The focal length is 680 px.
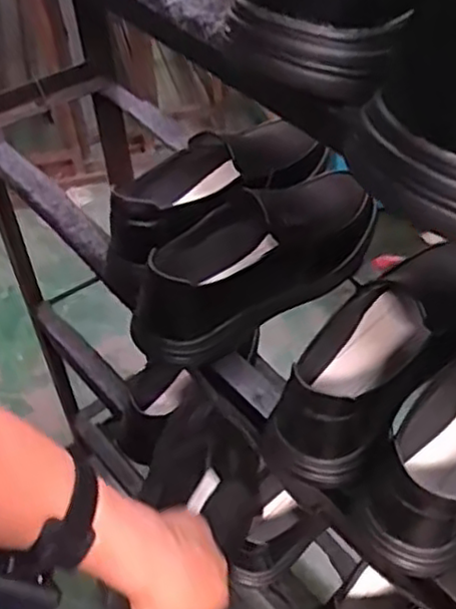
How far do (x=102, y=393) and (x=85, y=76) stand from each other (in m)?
0.408

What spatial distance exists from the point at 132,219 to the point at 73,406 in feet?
2.264

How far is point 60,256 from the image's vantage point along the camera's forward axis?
1620mm

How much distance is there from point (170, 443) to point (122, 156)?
0.435 meters

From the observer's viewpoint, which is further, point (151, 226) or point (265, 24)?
point (151, 226)

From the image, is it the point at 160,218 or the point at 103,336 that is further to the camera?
the point at 103,336

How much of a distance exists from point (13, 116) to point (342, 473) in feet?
1.926

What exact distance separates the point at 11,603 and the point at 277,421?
0.217m

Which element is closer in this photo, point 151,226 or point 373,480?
point 373,480

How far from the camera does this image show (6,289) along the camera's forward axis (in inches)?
62.66

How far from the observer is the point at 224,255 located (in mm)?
640

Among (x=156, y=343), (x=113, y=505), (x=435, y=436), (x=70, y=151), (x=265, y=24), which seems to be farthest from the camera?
(x=70, y=151)

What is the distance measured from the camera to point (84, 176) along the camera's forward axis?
74.19 inches

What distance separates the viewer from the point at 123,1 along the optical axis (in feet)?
1.261

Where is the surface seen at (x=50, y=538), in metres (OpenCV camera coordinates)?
(-0.105, 0.139, 0.404)

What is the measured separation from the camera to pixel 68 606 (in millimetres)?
1080

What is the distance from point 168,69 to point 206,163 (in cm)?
175.3

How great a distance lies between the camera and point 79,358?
972 mm

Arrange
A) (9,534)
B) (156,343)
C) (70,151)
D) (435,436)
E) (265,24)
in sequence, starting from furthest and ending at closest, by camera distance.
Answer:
1. (70,151)
2. (156,343)
3. (435,436)
4. (9,534)
5. (265,24)

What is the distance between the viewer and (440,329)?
1.631 feet

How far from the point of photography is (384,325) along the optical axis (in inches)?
23.07

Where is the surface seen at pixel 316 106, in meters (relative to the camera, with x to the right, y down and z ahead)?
(0.039, -0.087, 0.303)

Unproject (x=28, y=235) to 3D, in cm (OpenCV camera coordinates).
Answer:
(-50.6, -17.5, 176.4)
